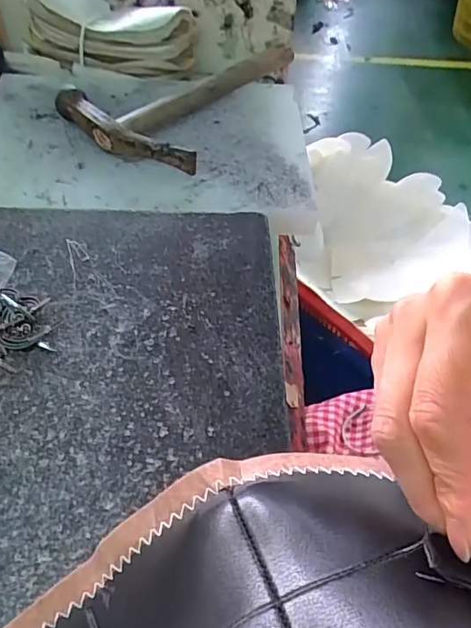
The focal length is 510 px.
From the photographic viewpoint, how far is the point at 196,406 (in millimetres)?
300

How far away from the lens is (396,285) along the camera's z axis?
0.78 metres

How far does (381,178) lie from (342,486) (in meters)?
0.73

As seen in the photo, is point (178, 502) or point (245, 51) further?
point (245, 51)

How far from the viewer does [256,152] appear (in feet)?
1.50

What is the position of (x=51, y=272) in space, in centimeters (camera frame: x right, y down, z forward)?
(-13.0, -2.9, 35.7)

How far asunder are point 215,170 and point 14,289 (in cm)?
19.7

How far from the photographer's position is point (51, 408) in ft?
0.96

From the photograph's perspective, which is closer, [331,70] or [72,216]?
[72,216]

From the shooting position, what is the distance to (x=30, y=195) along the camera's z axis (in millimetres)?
405

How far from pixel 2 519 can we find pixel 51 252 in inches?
7.45

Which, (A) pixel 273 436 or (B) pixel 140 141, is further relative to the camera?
(B) pixel 140 141

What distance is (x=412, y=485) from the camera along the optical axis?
0.530 ft

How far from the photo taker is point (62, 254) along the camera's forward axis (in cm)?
36.7

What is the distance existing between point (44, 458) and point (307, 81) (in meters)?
2.03

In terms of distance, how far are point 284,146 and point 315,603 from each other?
1.327ft

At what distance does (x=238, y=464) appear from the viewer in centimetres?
23.0

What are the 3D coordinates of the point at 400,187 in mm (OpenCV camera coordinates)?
(266, -203, 824)

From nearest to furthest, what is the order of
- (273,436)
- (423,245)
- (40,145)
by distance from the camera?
(273,436) < (40,145) < (423,245)

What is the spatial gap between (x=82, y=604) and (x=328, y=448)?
0.21 meters

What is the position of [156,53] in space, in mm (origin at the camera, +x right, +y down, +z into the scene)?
(-77, -254, 503)

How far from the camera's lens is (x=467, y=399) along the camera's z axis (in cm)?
15.0

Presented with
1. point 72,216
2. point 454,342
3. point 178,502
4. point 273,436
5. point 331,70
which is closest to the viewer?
point 454,342
